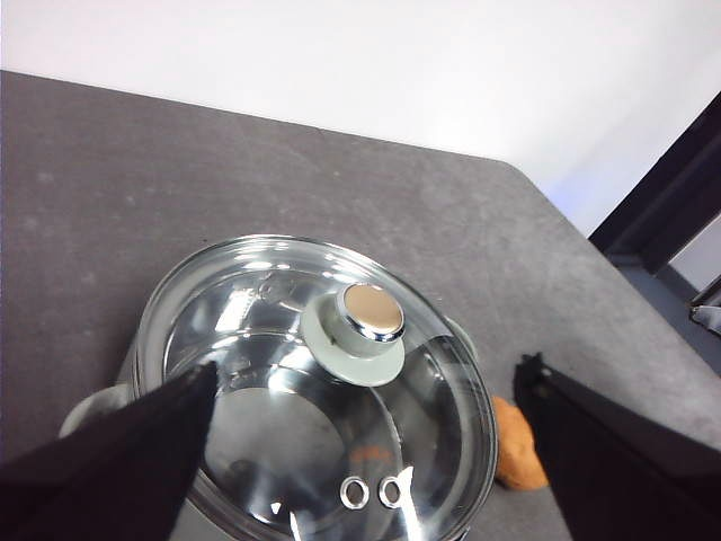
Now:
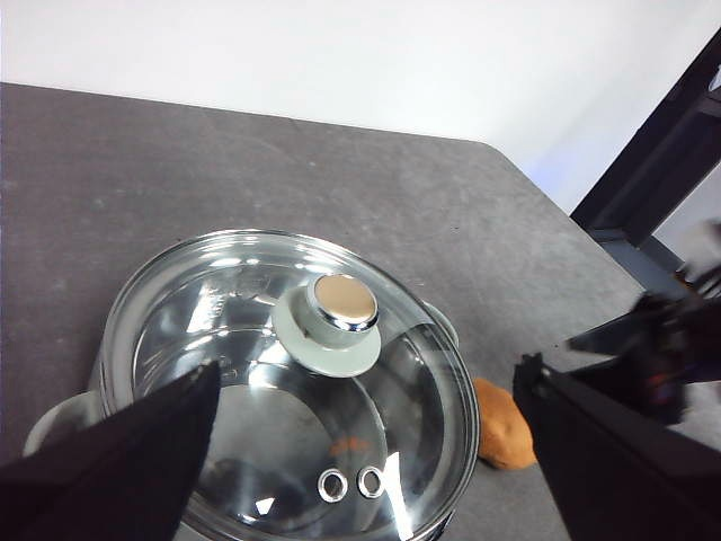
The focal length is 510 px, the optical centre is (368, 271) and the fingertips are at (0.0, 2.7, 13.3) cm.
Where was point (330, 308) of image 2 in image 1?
[358, 317]
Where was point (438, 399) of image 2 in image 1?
[456, 413]
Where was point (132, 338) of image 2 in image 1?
[164, 334]
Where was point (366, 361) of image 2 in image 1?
[391, 371]
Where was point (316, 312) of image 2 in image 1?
[344, 320]
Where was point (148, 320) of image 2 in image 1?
[179, 318]
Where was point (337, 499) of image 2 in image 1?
[358, 507]
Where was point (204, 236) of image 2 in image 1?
[237, 238]
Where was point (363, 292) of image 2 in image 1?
[390, 303]
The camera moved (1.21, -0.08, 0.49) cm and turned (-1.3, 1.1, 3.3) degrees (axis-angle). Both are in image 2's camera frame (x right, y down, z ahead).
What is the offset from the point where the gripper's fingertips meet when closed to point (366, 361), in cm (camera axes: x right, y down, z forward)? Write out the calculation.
Match in image 1: (391, 371)
Lens distortion: small
Without the rotation = (391, 371) rotated by (1.3, -1.1, -3.3) degrees = (386, 358)
Disparity in x = 386 - 366 = 20 px
Pixels from centre = 386 - 368 = 18 px
Depth = (focal length × move right - pixels from centre × move ahead) / disparity = (510 × 1.21 - 18 × 0.49) / 20 = (617.1 - 8.82) / 20 = 608.28 / 20 = 30.4 cm
Right of the camera = (x - centre x) × depth / focal length = (366 - 368) × 30.4 / 510 = -0.1 cm
Down from the camera = (y - centre y) × depth / focal length = (361 - 271) × 30.4 / 510 = 5.4 cm
From the fingertips = (right, down, depth) - fingertips = (-0.1, 5.4, 30.4) - (0.0, 2.7, 13.3) = (-0.1, 2.7, 17.1) cm
Between the fingers? no
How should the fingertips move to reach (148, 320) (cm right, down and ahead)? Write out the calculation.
Match in image 1: (179, 318)
Lens distortion: small
Without the rotation = (179, 318) rotated by (1.3, -1.1, -3.3) degrees = (171, 318)
Disparity in x = 171 - 148 = 23 px
Pixels from centre = 171 - 368 = -197 px
Depth = (focal length × move right - pixels from centre × move ahead) / disparity = (510 × 1.21 - (-197) × 0.49) / 23 = (617.1 - (-96.53)) / 23 = 713.63 / 23 = 31.0 cm
Right of the camera = (x - centre x) × depth / focal length = (148 - 368) × 31.0 / 510 = -13.4 cm
Down from the camera = (y - centre y) × depth / focal length = (320 - 271) × 31.0 / 510 = 3.0 cm
From the fingertips = (right, down, depth) - fingertips = (-13.4, 3.0, 31.0) - (0.0, 2.7, 13.3) = (-13.4, 0.3, 17.7) cm
Between the fingers? no
